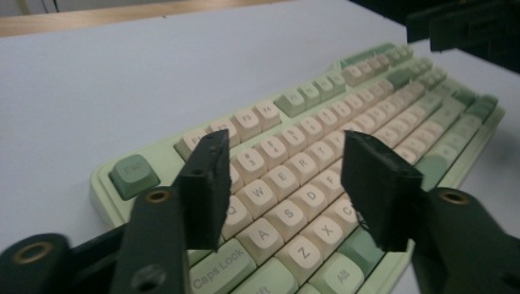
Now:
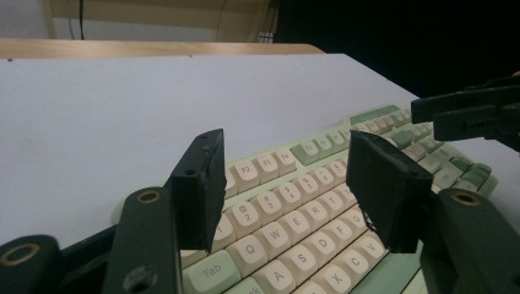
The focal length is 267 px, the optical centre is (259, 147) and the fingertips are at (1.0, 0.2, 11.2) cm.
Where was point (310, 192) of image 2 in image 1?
[297, 145]
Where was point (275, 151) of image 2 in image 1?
[255, 105]
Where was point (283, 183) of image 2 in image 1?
[266, 137]
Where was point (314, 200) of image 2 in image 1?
[301, 152]
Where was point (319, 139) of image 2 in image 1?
[305, 87]
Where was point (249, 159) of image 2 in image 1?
[227, 117]
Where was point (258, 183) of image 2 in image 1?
[238, 141]
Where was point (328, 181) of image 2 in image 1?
[316, 131]
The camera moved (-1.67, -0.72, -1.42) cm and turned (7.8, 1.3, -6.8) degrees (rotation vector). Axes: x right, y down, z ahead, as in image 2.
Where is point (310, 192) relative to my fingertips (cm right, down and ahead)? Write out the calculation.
Match in image 1: (297, 145)
Lens distortion: small
Corrected for the turn = (297, 145) rotated by (-7.8, -1.3, 6.8) degrees = (289, 186)
Shift in x = 289 - 310 = -21 px
Pixels from centre = 289 - 259 = 30 px
Depth = (focal length * move right - pixels from centre * move ahead) / shift = (267 * (-1.67) - 30 * (-1.42)) / (-21) = (-445.89 - (-42.6)) / (-21) = -403.29 / (-21) = 19.2 cm
Right of the camera = (x - centre x) * depth / focal length = (310 - 259) * 19.2 / 267 = 3.7 cm
Down from the camera = (y - centre y) * depth / focal length = (192 - 147) * 19.2 / 267 = 3.2 cm
Offset = (right, down, depth) - fingertips = (3.7, 3.2, 19.2) - (1.0, 0.2, 11.2) = (2.7, 3.0, 8.0) cm
Between the fingers? no
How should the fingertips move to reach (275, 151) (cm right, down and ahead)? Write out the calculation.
Match in image 1: (255, 105)
Lens distortion: small
Corrected for the turn = (255, 105) rotated by (-7.8, -1.3, 6.8) degrees = (252, 141)
Shift in x = 252 - 275 = -23 px
Pixels from centre = 252 - 259 = -7 px
Depth = (focal length * move right - pixels from centre * move ahead) / shift = (267 * (-1.67) - (-7) * (-1.42)) / (-23) = (-445.89 - 9.94) / (-23) = -455.83 / (-23) = 19.8 cm
Right of the camera = (x - centre x) * depth / focal length = (275 - 259) * 19.8 / 267 = 1.2 cm
Down from the camera = (y - centre y) * depth / focal length = (151 - 147) * 19.8 / 267 = 0.3 cm
Offset = (right, down, depth) - fingertips = (1.2, 0.3, 19.8) - (1.0, 0.2, 11.2) = (0.2, 0.1, 8.6) cm
Between the fingers? no
